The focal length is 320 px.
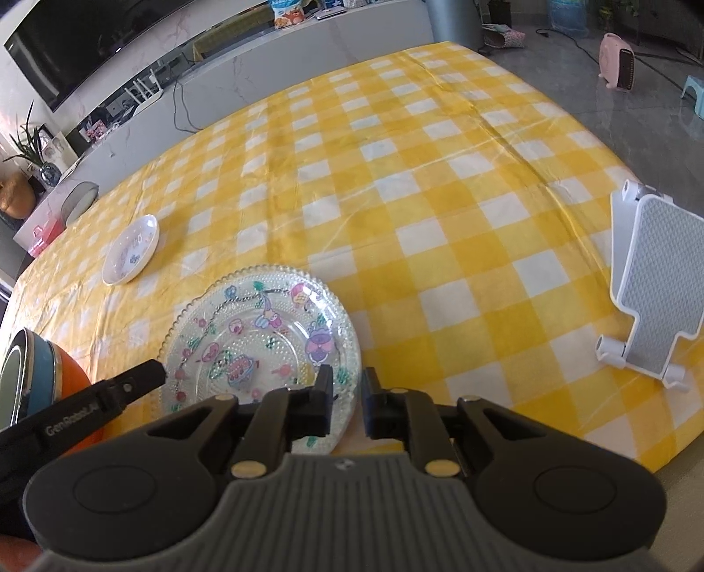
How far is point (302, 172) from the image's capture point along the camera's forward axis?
29.6 cm

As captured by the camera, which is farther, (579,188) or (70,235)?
(70,235)

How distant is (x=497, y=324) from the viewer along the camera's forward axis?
17.3 centimetres

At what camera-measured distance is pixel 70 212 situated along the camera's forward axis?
1.16 m

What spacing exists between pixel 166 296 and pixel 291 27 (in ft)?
5.25

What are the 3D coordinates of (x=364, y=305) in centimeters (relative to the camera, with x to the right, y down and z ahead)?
(1.1, 0.6, 20.5)

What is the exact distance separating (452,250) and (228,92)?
1.62 m

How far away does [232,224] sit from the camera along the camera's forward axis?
0.949 ft

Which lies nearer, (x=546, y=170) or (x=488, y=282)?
(x=488, y=282)

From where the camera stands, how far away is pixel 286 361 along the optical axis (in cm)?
17.8

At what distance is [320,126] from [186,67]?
1.66 m

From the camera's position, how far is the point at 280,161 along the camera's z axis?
0.32 meters

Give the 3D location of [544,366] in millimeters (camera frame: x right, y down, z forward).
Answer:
(107, 38, 152)

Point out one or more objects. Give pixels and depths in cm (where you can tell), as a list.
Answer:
- pink heater (618, 62)
- white phone stand (651, 286)
- clear glass plate (260, 335)
- small white plate (132, 255): 32.5 cm

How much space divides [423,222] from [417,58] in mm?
333

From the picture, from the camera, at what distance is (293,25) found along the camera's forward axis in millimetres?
1203

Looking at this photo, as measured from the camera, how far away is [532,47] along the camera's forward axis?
1.11 m

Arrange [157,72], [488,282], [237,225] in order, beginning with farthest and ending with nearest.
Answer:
[157,72] > [237,225] > [488,282]
